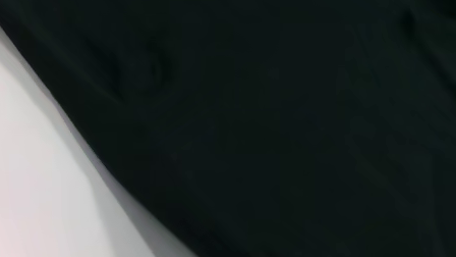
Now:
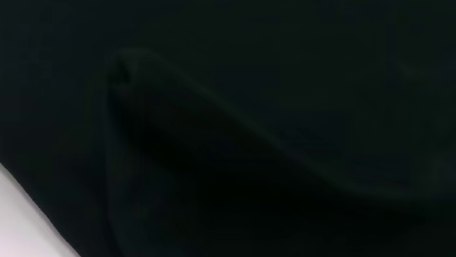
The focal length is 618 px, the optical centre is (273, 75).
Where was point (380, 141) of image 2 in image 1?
out of view
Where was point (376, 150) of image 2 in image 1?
out of view
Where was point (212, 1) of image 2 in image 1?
out of view
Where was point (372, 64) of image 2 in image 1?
out of view
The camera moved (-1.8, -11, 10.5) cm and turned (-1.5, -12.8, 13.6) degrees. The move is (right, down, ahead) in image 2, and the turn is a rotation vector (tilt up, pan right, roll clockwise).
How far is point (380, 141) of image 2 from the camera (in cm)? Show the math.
Match in image 1: out of view, so can't triangulate
Estimated depth ≈ 32.7 cm
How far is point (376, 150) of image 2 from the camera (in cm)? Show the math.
Match in image 1: out of view, so can't triangulate
Estimated depth ≈ 32.1 cm
